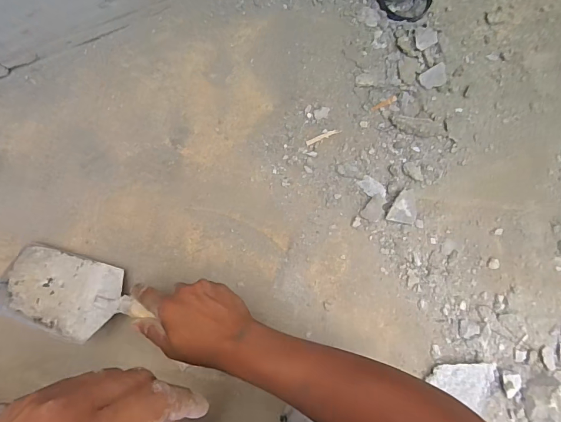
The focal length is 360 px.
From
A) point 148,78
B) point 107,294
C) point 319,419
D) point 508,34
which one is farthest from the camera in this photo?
point 508,34

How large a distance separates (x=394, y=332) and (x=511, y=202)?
10.71 inches

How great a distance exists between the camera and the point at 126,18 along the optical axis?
0.499 metres

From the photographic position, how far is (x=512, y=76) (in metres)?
0.584

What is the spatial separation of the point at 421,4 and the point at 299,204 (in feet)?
1.217

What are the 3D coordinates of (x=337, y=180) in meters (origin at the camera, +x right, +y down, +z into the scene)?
(0.083, -0.046, 0.534)

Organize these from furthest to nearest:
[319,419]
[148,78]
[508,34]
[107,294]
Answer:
[508,34] > [148,78] > [107,294] > [319,419]

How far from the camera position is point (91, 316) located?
44.0cm

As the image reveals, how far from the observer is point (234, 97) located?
523 millimetres

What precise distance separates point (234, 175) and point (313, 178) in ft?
0.379

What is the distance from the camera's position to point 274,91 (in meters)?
0.530

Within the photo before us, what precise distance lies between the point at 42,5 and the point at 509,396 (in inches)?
31.68

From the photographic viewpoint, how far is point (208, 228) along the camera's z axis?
0.512 m

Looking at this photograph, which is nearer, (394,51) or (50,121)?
(50,121)

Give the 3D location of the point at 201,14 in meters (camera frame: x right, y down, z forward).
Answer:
(-0.119, -0.292, 0.514)

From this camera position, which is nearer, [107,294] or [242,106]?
[107,294]

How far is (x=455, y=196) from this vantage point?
56.0cm

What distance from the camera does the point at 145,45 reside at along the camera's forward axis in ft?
1.664

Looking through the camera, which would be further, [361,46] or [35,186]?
[361,46]

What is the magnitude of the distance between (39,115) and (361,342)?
55.9 centimetres

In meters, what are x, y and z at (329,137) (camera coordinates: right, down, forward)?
(0.072, -0.110, 0.536)

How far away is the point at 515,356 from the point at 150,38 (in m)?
0.711

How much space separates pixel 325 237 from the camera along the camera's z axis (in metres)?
0.532
